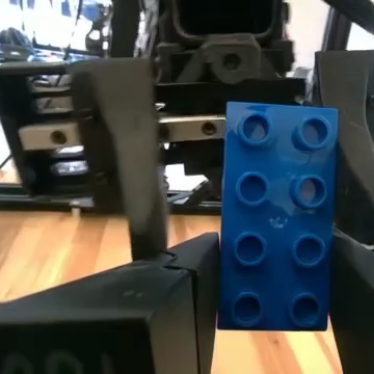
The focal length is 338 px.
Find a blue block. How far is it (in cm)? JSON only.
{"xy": [278, 213], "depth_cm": 9.3}
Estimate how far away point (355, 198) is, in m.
0.094
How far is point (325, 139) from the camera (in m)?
0.093
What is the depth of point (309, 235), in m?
0.091
